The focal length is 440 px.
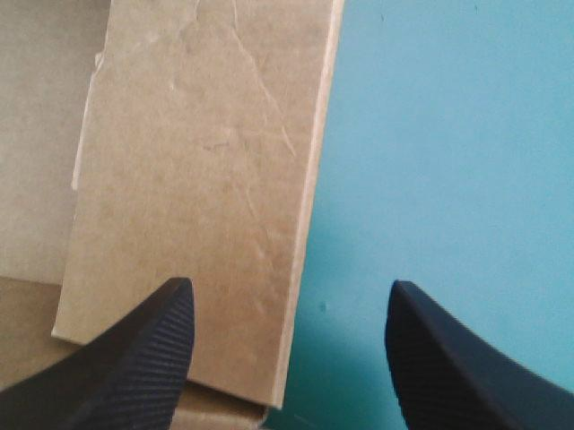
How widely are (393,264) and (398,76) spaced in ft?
0.363

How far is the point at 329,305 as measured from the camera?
0.842 ft

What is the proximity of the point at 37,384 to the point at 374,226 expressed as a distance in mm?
210

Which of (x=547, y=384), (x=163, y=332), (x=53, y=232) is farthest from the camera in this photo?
(x=53, y=232)

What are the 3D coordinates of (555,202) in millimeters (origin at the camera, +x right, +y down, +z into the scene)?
(158, 5, 262)

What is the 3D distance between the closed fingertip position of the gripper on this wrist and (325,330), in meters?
0.143

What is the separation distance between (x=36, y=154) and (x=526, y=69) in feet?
0.943

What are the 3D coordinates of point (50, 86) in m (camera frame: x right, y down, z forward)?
(-0.134, -0.061, 0.255)

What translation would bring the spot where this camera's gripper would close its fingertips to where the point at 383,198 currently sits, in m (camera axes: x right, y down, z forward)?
(0.056, -0.030, 0.137)

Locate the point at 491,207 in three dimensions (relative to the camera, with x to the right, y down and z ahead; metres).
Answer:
(0.120, 0.008, 0.261)

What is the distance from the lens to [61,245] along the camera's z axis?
0.254 m

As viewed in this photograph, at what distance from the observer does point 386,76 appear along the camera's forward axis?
0.262 meters

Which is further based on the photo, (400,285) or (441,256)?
(441,256)

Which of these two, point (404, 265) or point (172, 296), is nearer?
point (172, 296)

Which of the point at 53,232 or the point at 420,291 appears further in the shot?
the point at 53,232

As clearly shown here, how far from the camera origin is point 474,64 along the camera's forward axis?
26.2 centimetres

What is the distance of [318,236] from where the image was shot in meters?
0.258

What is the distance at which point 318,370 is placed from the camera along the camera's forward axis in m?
0.256

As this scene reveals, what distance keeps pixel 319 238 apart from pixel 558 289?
0.466ft

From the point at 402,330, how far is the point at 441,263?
0.536ft

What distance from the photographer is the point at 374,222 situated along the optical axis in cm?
25.9

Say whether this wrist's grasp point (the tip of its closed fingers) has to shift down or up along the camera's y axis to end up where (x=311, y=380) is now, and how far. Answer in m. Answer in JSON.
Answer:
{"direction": "down", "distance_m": 0.075}

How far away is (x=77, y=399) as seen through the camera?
0.215 ft

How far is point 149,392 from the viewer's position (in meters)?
0.089

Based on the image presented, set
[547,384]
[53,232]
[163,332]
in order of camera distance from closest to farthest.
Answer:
1. [547,384]
2. [163,332]
3. [53,232]

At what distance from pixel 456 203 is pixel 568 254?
0.071m

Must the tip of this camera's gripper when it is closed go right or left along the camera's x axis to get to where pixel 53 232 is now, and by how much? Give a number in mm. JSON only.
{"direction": "left", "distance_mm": 133}
